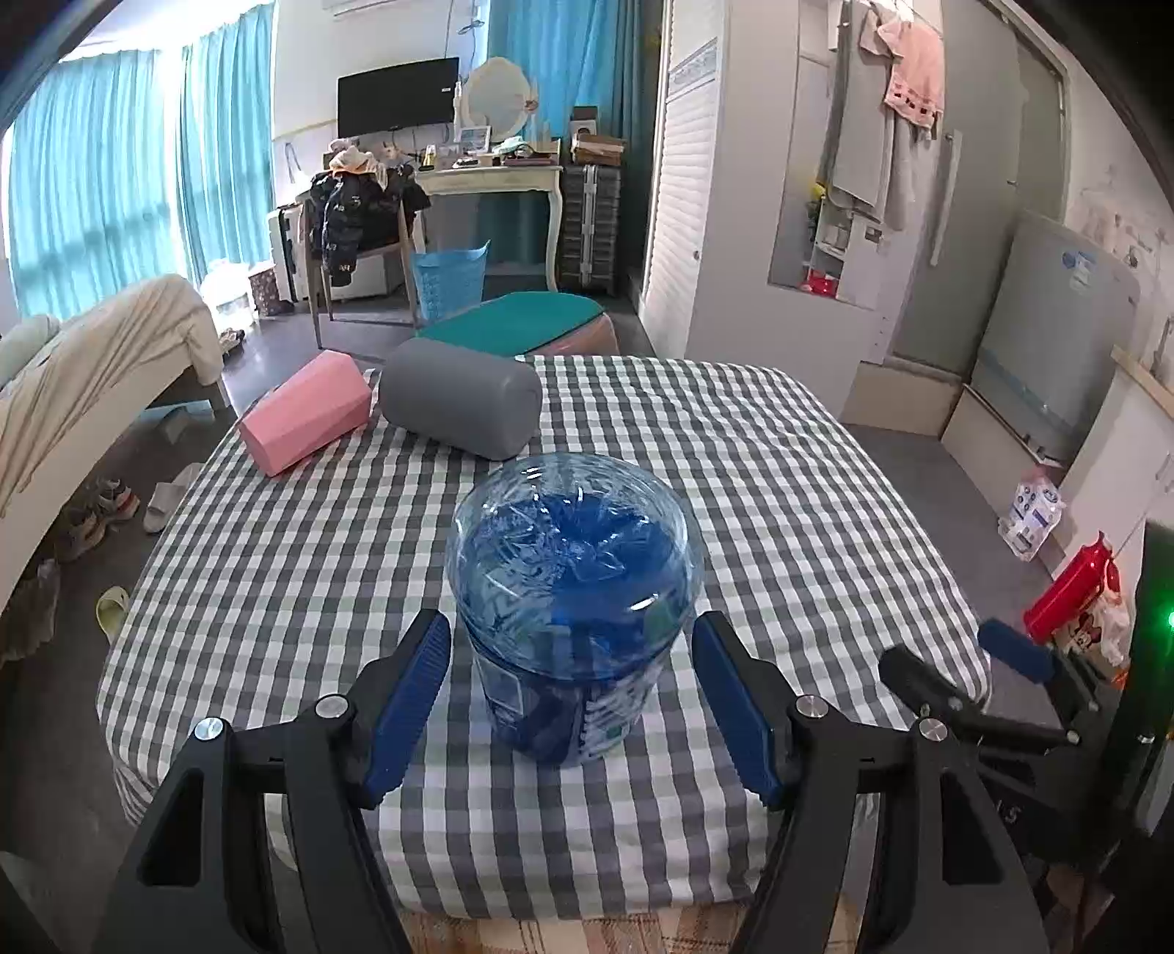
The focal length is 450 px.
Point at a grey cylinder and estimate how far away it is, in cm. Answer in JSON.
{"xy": [459, 401], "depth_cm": 28.3}
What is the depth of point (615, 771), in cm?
16.4
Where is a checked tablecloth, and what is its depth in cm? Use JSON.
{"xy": [734, 478], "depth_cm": 31.5}
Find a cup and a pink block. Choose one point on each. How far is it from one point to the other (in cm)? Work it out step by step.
Cup: pixel (573, 602), depth ≈ 10.2 cm
Pink block: pixel (305, 423), depth ≈ 28.4 cm
Difference across the image ≈ 20.9 cm
Depth difference = 28.4 - 10.2 = 18.2 cm
Distance = √(difference across the image² + depth difference²) = √(20.9² + 18.2²) = 27.7 cm
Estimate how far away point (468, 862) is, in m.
0.132
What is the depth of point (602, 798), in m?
0.155
